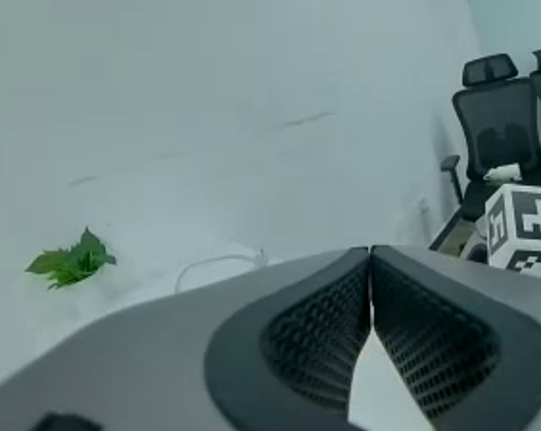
Question: Say which is more distant from the camera: the spot at pixel (493, 0) or the spot at pixel (119, 163).
Answer: The spot at pixel (493, 0)

Question: the depth at the spot at pixel (290, 39)? Roughly is fine.
Answer: 41 inches

Question: Distance from the spot at pixel (376, 45) to the spot at pixel (198, 23)? Roughly is fine.
Answer: 40 inches

Question: Which is closer to where the photo was taken from, the spot at pixel (499, 207) or the spot at pixel (129, 146)?
Answer: The spot at pixel (499, 207)

Question: Relative to the camera, is the spot at pixel (198, 23) nearer than the spot at pixel (376, 45)? Answer yes or no.
Answer: Yes

